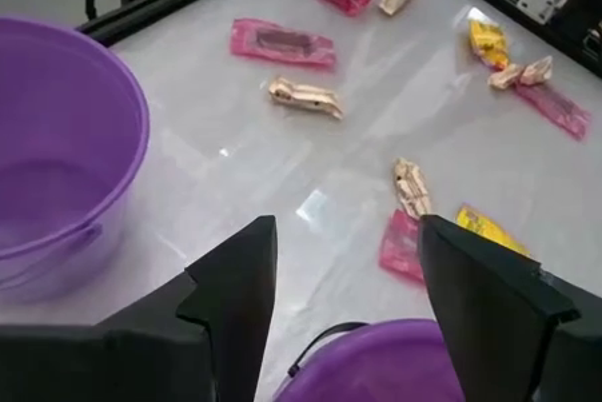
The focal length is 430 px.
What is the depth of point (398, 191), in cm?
39.8
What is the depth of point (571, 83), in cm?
59.6
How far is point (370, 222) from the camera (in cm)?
37.4
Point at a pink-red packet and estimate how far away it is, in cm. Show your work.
Position in the image: (553, 104)
Edge pixels: (526, 85), (586, 129)
Size in the image = sqrt((586 - 526)^2 + (129 - 85)^2) = 74 px
Real size: about 9.3 cm
Depth = focal length * real size / size in the image = 430 * 9.3 / 74 = 54.0 cm
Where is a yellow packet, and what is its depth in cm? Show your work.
Position in the image: (475, 217)
Edge pixels: (458, 213), (524, 246)
Size in the image = sqrt((524 - 458)^2 + (246 - 213)^2) = 74 px
Real size: about 7.3 cm
Depth = focal length * real size / size in the image = 430 * 7.3 / 74 = 42.4 cm
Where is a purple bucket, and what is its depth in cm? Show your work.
Position in the image: (14, 111)
Edge pixels: (14, 19), (14, 299)
Size in the image = 299 - 19 = 280 px
Real size: about 16.3 cm
Depth = focal length * real size / size in the image = 430 * 16.3 / 280 = 25.0 cm
